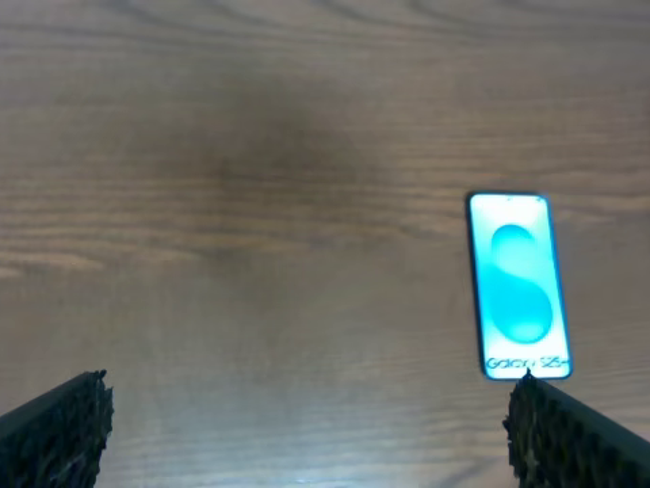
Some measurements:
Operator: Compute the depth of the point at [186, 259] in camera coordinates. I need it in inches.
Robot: 13.6 in
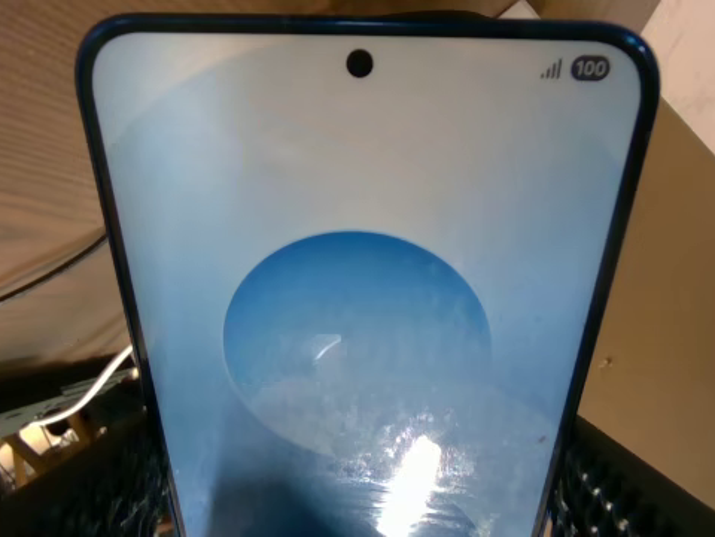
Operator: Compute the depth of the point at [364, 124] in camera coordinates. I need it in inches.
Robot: 2.5 in
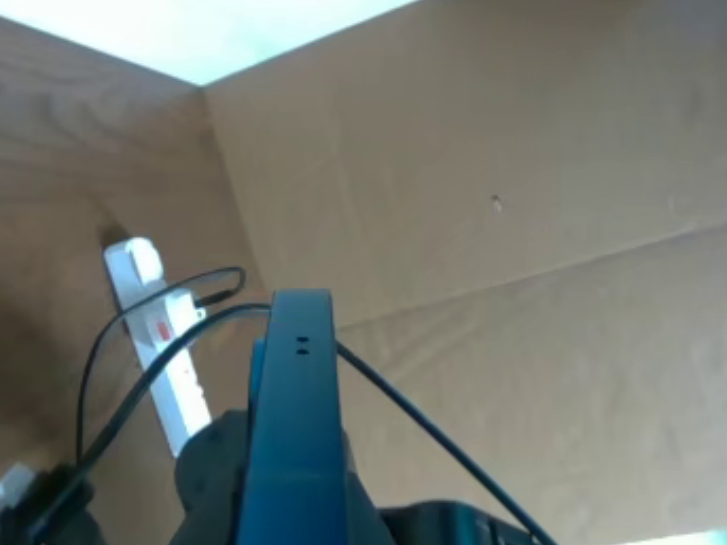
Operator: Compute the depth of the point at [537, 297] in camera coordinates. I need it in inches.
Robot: 38.5 in
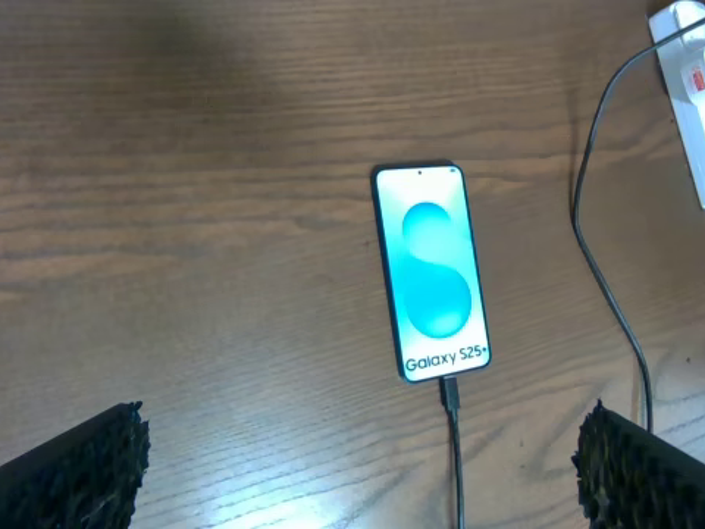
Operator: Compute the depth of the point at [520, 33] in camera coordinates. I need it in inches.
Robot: 16.5 in
